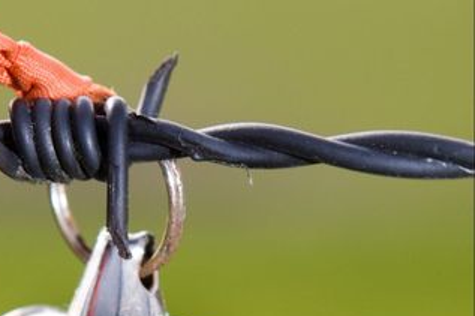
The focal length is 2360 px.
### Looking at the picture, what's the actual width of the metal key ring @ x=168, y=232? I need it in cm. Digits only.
1.2

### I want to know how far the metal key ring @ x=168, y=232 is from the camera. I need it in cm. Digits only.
21.6

